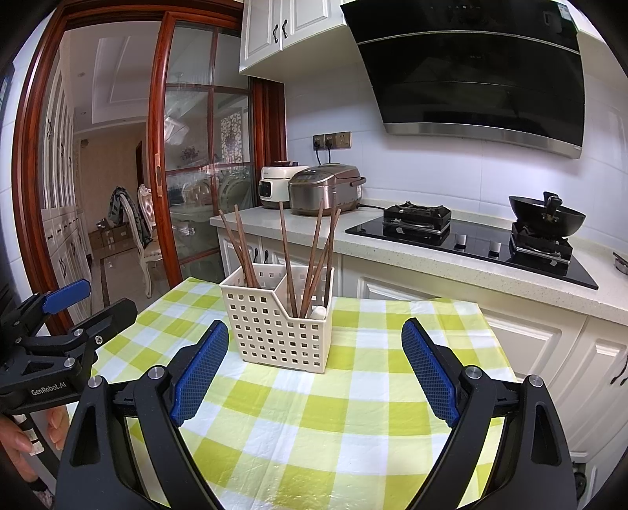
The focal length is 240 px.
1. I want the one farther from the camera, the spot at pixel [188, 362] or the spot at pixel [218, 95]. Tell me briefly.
The spot at pixel [218, 95], I'd say.
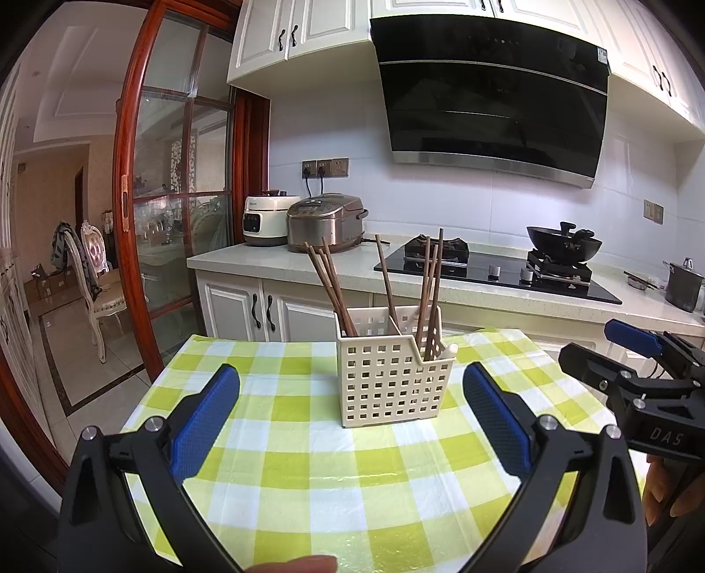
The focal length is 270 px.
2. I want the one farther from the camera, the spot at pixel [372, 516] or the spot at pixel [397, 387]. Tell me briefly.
The spot at pixel [397, 387], I'd say.
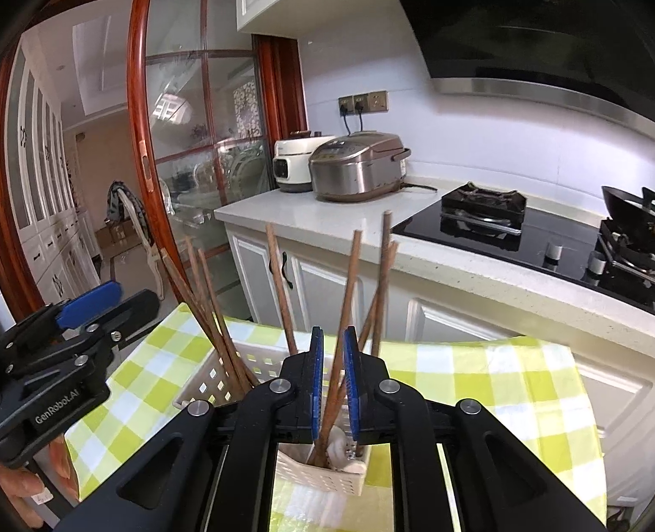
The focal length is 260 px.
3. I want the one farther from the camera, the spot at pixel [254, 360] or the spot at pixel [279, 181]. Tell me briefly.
The spot at pixel [279, 181], I'd say.
